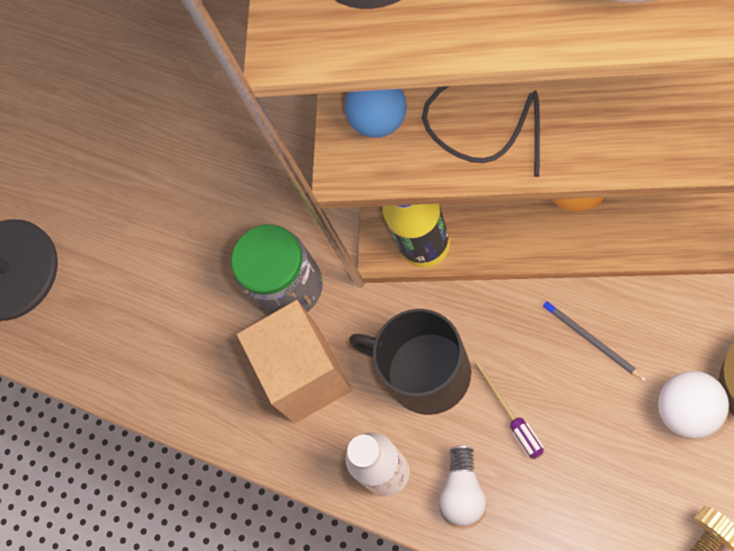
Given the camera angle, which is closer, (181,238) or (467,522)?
(467,522)

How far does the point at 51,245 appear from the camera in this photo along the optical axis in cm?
131.1

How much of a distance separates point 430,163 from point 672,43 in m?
0.29

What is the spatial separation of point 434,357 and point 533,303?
12.2 cm

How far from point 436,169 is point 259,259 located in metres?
0.25

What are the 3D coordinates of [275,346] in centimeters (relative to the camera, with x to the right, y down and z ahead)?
(-9.3, 7.2, 112.3)

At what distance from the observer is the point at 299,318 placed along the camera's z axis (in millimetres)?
1128

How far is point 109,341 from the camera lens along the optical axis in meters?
1.27

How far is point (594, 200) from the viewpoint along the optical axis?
1153 millimetres

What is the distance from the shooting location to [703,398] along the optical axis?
1.06 metres

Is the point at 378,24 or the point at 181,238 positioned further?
the point at 181,238

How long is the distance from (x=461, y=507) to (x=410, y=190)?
1.055ft

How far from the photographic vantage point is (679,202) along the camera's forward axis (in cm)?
118.0

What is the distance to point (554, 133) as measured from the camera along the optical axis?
0.99 m

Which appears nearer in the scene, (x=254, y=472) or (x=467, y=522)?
(x=467, y=522)

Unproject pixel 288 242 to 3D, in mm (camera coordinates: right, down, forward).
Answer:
(-82, -34, 1157)

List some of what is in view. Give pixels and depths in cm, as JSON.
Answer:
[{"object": "mug", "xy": [419, 360], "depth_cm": 118.8}, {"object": "pencil", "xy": [592, 340], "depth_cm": 115.7}, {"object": "screwdriver", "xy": [517, 424], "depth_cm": 113.3}, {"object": "ball", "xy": [693, 404], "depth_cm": 105.9}]

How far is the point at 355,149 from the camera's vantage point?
3.369ft
